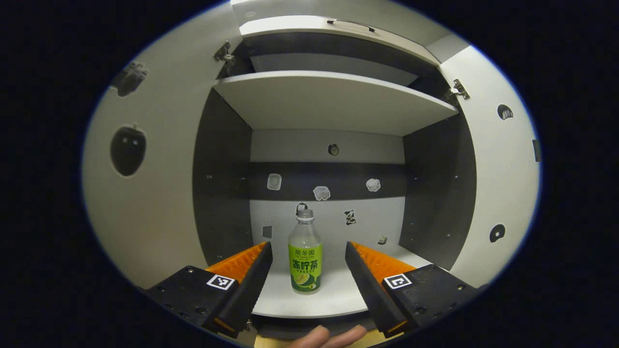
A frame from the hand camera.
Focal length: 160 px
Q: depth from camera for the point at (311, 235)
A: roughly 0.242 meters
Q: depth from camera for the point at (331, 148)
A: roughly 0.420 meters
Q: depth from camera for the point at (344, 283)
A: roughly 0.271 meters
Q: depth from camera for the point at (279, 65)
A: roughly 0.301 meters
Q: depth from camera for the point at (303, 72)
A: roughly 0.180 meters
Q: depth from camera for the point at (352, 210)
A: roughly 0.422 meters
